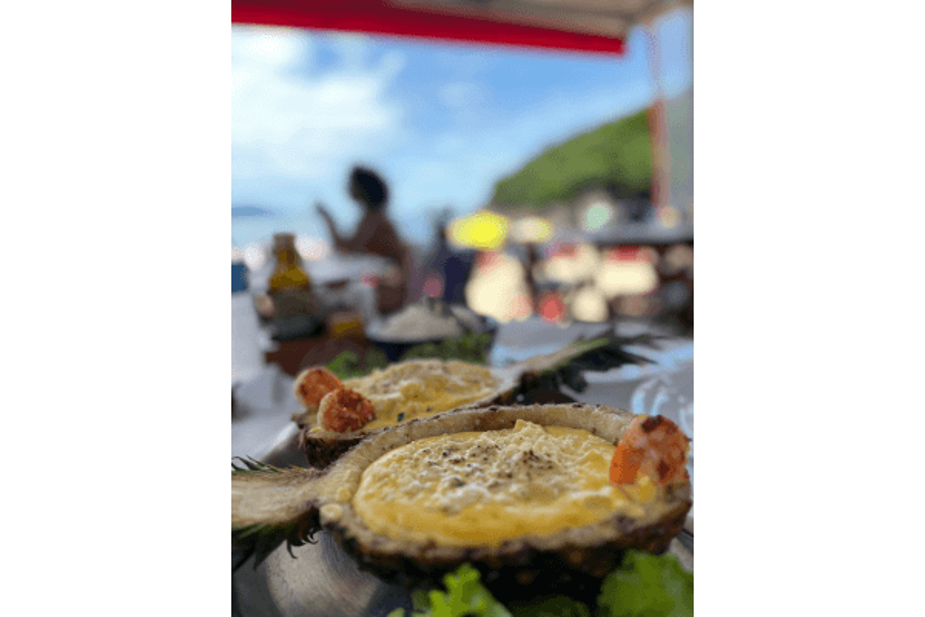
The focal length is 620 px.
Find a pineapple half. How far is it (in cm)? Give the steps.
Location: (469, 497)
Edge pixels: (232, 506), (688, 491)
Size in the image = sqrt((688 - 232)**2 + (506 - 491)**2) = 456 px
True size ~ 24.7 cm
Depth = focal length * true size / size in the image = 620 * 24.7 / 456 = 33.6 cm
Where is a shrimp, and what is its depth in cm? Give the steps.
Location: (651, 452)
Edge pixels: (611, 465), (689, 440)
Size in the image = sqrt((689 - 611)**2 + (465 - 440)**2) = 82 px
True size ~ 4.4 cm
Depth = focal length * true size / size in the image = 620 * 4.4 / 82 = 33.3 cm
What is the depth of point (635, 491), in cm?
32.5
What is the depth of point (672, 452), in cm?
32.3
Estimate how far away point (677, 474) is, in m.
0.32
